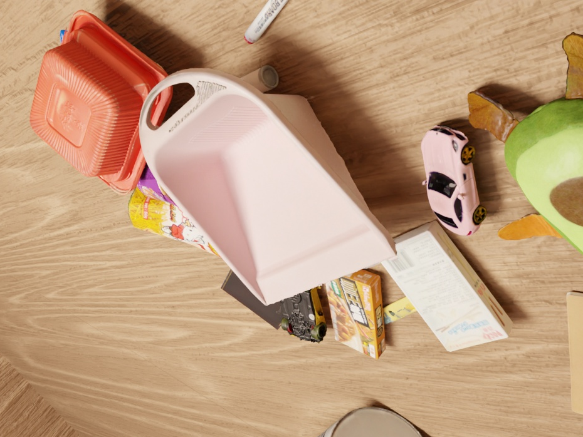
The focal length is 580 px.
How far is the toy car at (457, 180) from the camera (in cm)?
57.2
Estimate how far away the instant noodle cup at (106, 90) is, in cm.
69.4
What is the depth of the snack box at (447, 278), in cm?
67.6
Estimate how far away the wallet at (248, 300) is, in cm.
94.2
